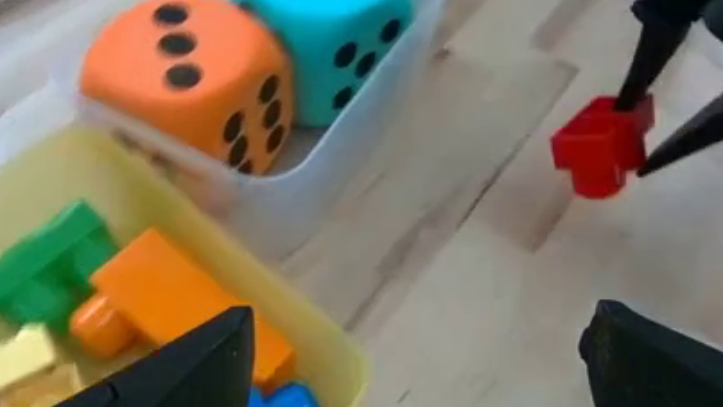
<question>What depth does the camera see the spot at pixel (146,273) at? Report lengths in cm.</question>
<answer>26.7 centimeters</answer>
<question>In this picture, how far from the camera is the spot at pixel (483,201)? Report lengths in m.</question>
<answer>0.342 meters</answer>
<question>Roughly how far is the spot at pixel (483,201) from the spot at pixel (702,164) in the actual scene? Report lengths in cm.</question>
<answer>15.1 centimeters</answer>
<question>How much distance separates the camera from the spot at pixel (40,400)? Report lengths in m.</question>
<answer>0.238 meters</answer>
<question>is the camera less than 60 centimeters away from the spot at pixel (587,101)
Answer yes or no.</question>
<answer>Yes</answer>
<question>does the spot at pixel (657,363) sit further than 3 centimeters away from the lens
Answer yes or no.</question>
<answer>Yes</answer>
